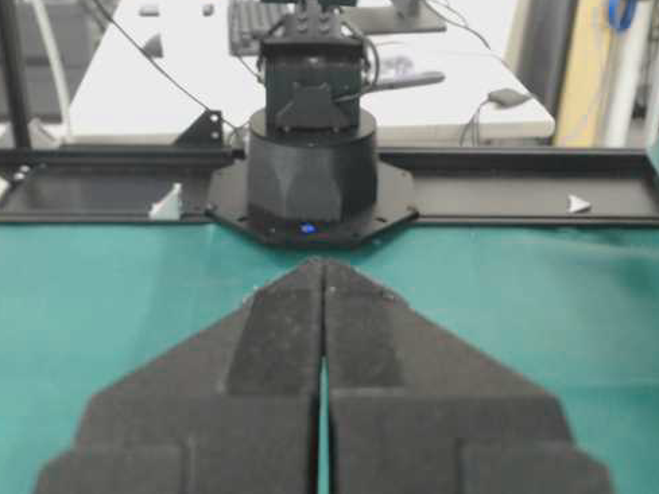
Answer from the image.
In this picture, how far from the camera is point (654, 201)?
90.7 cm

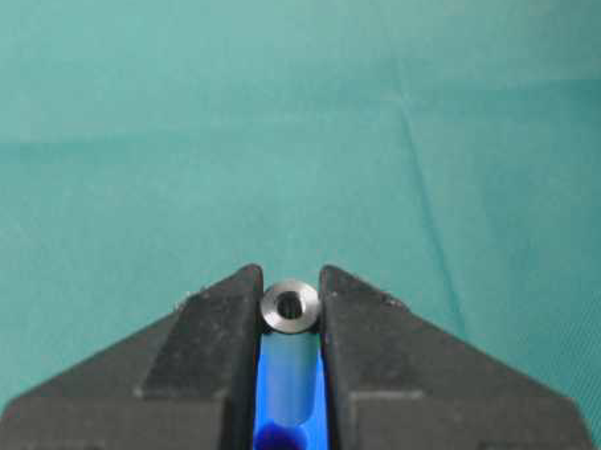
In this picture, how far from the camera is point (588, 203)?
33.1 cm

